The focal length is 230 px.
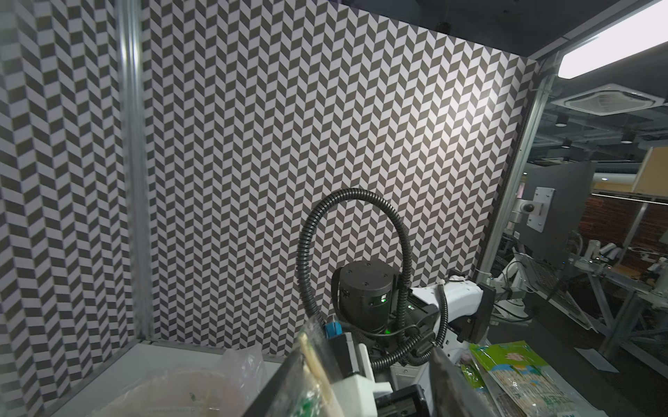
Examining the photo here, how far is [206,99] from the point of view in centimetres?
56.1

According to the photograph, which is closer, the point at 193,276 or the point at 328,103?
the point at 328,103

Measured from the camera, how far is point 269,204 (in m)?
0.632

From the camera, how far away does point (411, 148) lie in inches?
24.11

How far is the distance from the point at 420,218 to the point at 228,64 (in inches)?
23.59

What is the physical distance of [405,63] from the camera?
0.563 meters

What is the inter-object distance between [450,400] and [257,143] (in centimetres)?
63.6

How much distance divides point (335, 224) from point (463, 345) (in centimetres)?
39.7

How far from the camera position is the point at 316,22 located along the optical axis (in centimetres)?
53.2

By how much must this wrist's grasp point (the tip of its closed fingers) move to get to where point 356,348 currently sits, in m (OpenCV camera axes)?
(0.001, 0.025, 0.055)

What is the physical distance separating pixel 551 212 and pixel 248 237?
784 millimetres

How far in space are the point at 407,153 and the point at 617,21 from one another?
0.404 meters

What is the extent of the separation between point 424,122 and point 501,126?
20.0cm

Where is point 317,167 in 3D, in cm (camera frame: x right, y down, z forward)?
(-9.3, -13.9, 61.4)

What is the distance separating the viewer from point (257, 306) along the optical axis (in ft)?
2.326

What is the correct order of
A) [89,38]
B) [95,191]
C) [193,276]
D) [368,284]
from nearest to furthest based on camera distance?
[368,284], [89,38], [95,191], [193,276]

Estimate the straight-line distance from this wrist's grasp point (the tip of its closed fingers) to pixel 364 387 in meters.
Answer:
0.057

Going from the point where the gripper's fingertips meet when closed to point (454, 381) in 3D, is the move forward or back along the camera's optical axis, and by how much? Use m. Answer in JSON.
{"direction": "back", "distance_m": 0.030}

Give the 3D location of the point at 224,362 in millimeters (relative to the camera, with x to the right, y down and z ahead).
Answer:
(-214, 216, 385)

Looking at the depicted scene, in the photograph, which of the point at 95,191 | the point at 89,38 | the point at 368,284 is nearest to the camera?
the point at 368,284

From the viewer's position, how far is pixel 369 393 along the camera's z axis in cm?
13.8

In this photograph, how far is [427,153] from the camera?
0.617 meters

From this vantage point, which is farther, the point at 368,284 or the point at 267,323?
the point at 267,323

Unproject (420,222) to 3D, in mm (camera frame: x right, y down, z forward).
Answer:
(190, -3, 664)

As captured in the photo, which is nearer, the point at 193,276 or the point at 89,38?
the point at 89,38

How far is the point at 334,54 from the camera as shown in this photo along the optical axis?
55.0 cm

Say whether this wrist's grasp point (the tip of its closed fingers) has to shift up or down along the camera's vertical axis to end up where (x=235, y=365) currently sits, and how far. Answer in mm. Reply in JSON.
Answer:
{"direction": "down", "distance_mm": 162}
